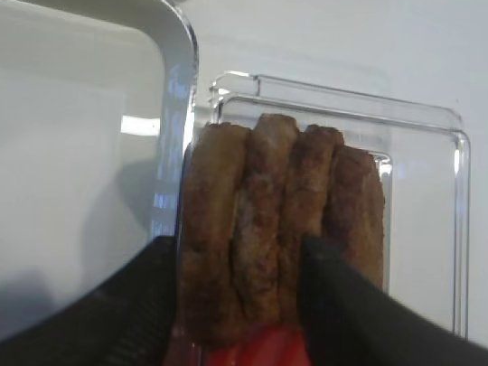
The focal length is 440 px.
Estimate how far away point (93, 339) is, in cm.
6.7
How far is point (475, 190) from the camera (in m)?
0.29
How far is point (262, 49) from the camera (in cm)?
24.1
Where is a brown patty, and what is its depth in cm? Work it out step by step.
Position in the image: (312, 155)
Edge pixels: (279, 302), (322, 127)
Span in the image = sqrt((322 - 279)^2 + (302 - 127)^2) = 180 px
True span: about 7.2 cm
Distance from the camera = focal length * true span / span in the image = 440 * 7.2 / 180 = 17.6 cm
